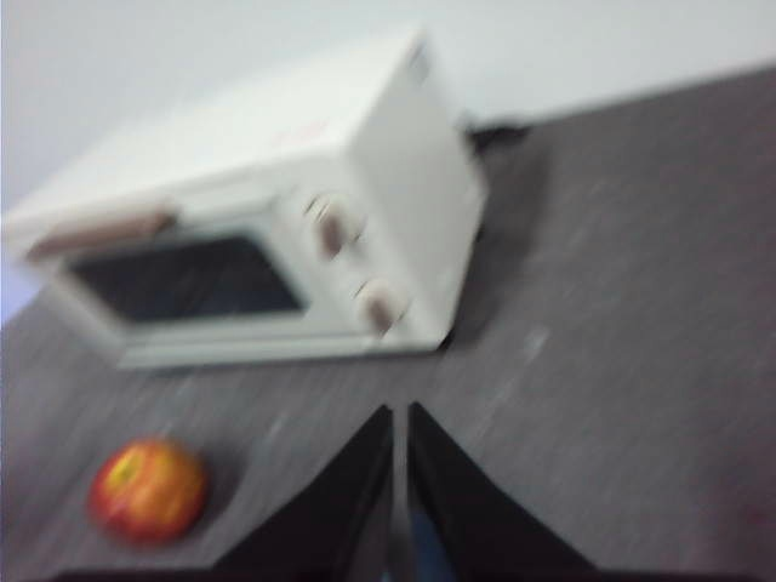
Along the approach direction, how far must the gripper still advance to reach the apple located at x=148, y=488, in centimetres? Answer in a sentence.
For the fingertips to be even with the apple located at x=148, y=488, the arm must advance 19.2 cm.
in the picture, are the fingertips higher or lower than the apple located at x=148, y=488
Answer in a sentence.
The fingertips are higher in the picture.
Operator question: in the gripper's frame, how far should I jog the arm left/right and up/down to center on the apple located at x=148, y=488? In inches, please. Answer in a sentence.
Aligning the claw with the apple located at x=148, y=488 in the gripper's own frame takes 6.6 in to the left and 7.3 in down.
